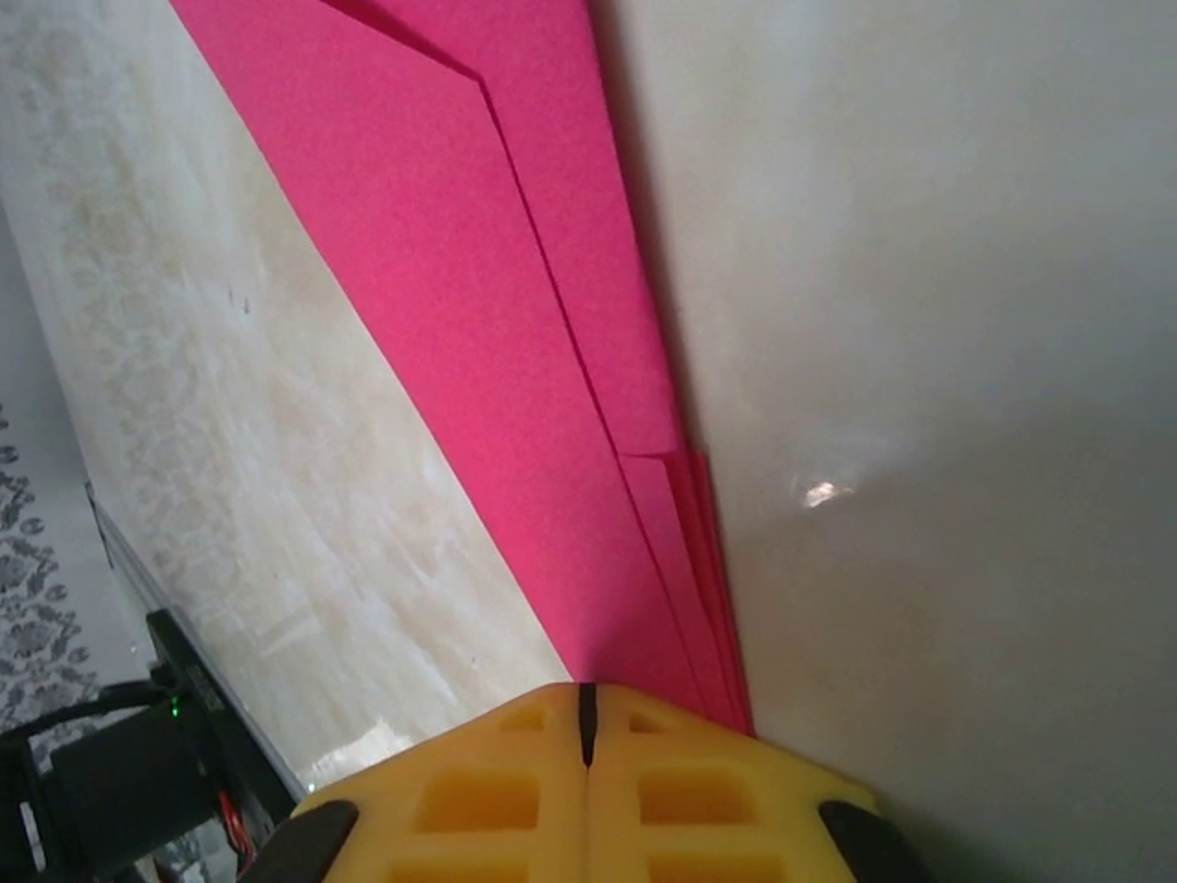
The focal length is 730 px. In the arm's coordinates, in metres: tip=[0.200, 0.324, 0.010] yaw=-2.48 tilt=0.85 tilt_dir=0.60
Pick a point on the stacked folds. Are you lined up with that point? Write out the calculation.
Stacked folds: at (497, 313)
Going straight down, the gripper lands at: (610, 711)
Offset right in the image ≈ -0.013 m
Offset up in the image ≈ 0.052 m
Image right, in the arm's axes = (cos(yaw), sin(yaw)) = (cos(-2.48), sin(-2.48)) = (-0.789, -0.614)
Image up, in the arm's axes = (-sin(yaw), cos(yaw)) = (0.614, -0.789)
Move = offset right × image right + offset up × image up = -0.013 × (-0.789, -0.614) + 0.052 × (0.614, -0.789) = (0.042, -0.033) m
Target = tip + move = (0.200, 0.324) + (0.042, -0.033) = (0.242, 0.291) m
Length of the move = √(0.042² + (-0.033)²) = 0.053 m
Lined up (within 0.02 m)? 0.053 ≥ 0.02, so no
